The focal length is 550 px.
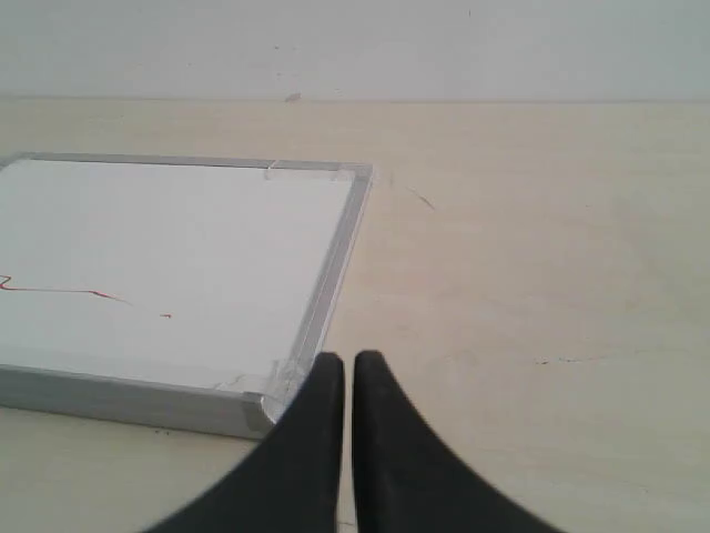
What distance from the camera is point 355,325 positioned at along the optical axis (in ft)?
1.204

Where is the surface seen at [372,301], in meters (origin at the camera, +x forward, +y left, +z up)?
(0.385, -0.013, -0.041)

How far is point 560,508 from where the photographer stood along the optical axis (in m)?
0.263

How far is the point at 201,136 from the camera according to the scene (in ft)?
2.080

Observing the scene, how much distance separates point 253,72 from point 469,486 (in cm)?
69.2

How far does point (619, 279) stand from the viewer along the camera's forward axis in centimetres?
38.8

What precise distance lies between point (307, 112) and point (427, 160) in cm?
19.6

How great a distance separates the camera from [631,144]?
0.549 m

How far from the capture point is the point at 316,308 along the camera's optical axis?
0.380 meters

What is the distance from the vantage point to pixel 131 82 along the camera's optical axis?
2.420 feet

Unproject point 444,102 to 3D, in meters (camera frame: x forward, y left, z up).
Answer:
(0.673, -0.111, 0.172)

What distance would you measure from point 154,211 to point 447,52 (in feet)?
1.235

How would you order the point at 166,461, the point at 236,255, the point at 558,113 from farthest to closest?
the point at 558,113
the point at 236,255
the point at 166,461

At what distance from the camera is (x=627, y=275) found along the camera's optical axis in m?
0.391

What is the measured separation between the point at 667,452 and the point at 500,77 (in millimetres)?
473

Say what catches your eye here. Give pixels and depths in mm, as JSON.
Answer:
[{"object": "whiteboard", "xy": [168, 255], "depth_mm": 442}]

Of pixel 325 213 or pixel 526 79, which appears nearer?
pixel 325 213

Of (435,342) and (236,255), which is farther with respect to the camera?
(236,255)
